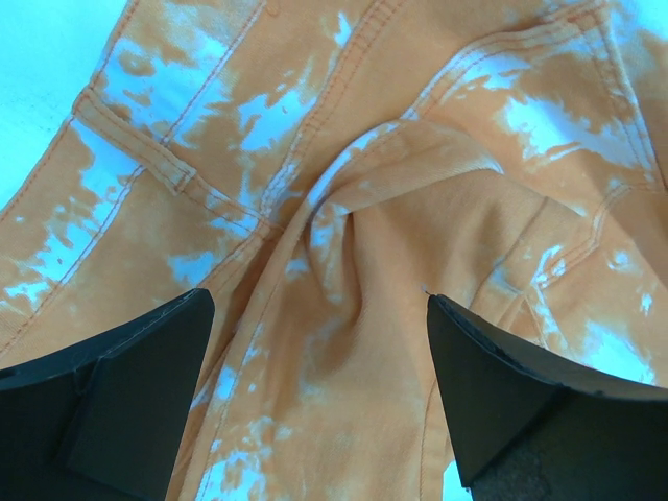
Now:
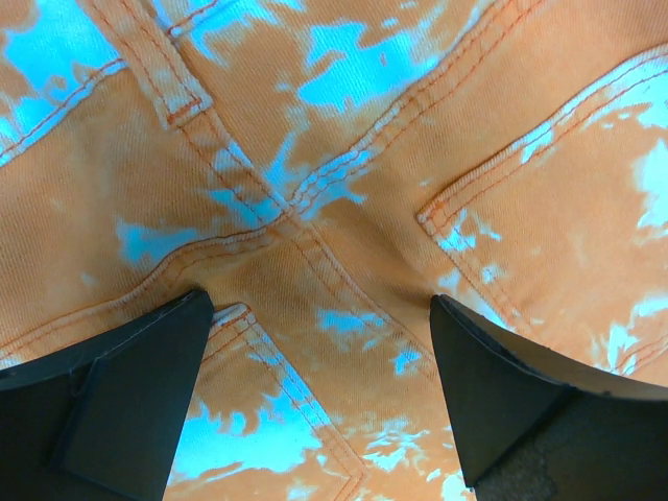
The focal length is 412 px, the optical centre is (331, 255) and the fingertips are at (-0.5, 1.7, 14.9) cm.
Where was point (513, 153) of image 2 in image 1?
[393, 132]
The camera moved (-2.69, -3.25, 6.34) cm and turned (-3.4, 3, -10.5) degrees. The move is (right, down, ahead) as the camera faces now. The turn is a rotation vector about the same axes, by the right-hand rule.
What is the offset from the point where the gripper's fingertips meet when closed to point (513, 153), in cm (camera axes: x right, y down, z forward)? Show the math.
Same point in image 1: (393, 132)
Lens distortion: small
With the camera's turn undone = (393, 132) rotated by (3.4, -3, 10.5) degrees = (396, 118)
Shift in x = 396 - 513 = -117 px
Pixels from centre = 396 - 331 = 65 px
Depth = (focal length * move right - pixels from centre * move ahead) / shift = (412 * (-2.69) - 65 * 6.34) / (-117) = (-1108.28 - 412.1) / (-117) = -1520.38 / (-117) = 13.0 cm
Right of the camera = (x - centre x) * depth / focal length = (513 - 331) * 13.0 / 412 = 5.7 cm
Down from the camera = (y - centre y) * depth / focal length = (153 - 255) * 13.0 / 412 = -3.2 cm
From the fingertips = (right, down, depth) - fingertips = (5.7, -3.2, 13.0) - (-0.5, 1.7, 14.9) = (6.2, -4.9, -1.9) cm
If I closed now, would that point be between the fingertips? no
